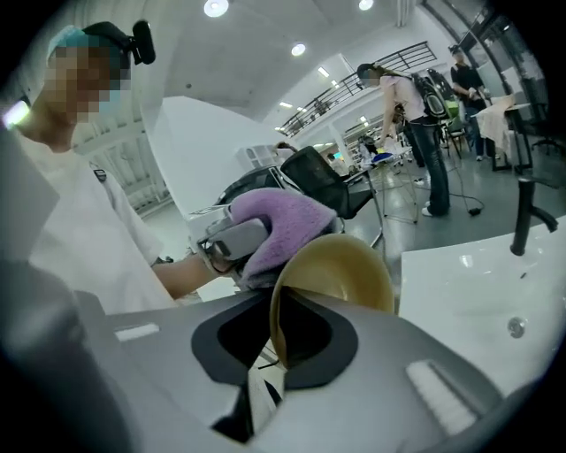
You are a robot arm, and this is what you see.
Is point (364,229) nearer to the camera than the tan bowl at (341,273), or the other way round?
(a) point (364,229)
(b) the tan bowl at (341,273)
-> b
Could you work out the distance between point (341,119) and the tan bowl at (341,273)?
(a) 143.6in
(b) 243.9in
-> b
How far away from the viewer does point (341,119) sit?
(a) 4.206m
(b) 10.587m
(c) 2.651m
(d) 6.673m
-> a
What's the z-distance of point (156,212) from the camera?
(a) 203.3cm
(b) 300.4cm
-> b
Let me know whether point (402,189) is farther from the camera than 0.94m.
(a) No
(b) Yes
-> b
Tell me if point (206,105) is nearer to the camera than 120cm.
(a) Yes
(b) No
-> b
